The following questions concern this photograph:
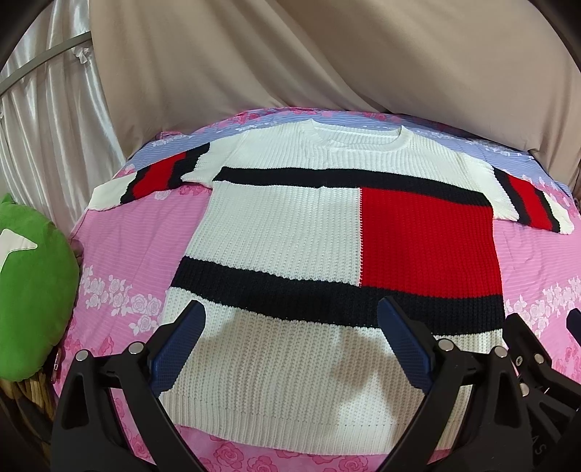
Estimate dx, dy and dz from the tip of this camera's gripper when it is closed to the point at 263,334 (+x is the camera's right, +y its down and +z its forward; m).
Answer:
(-0.026, 0.062, 0.072)

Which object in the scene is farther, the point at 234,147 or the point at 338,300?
the point at 234,147

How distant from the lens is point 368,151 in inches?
14.56

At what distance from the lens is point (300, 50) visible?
1.243 ft

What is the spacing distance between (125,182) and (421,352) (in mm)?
602

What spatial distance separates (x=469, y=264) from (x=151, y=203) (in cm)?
52.2

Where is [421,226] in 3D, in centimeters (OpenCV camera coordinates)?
(17.7, -1.3, 26.3)

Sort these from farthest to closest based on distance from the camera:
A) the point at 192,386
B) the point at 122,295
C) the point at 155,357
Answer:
1. the point at 122,295
2. the point at 192,386
3. the point at 155,357

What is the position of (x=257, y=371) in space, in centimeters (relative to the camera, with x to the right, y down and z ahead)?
(-3.1, 12.8, 18.1)

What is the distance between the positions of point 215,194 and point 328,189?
0.565 feet

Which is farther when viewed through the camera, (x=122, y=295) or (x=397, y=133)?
(x=397, y=133)

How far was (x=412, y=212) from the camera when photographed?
10.97 inches

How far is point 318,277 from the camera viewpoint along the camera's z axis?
238 mm

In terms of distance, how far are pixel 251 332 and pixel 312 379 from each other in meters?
0.076

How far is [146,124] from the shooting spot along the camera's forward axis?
49.8 centimetres

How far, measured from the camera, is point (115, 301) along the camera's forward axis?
0.773 ft

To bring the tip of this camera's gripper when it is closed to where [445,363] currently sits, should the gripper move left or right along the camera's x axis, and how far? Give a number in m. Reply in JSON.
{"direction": "right", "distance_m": 0.054}

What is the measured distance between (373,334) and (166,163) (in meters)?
0.499

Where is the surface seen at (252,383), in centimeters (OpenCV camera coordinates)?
(-3.6, 13.7, 17.2)

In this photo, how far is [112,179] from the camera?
1.495 ft

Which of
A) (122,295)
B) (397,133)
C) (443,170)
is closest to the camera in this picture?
(122,295)

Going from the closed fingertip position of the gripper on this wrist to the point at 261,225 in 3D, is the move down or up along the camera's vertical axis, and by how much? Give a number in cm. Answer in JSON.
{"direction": "up", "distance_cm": 4.9}

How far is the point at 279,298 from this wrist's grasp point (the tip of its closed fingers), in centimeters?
10.0

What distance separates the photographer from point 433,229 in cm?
25.8

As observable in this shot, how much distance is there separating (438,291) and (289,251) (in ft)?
0.604

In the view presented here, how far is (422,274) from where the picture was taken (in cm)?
22.3
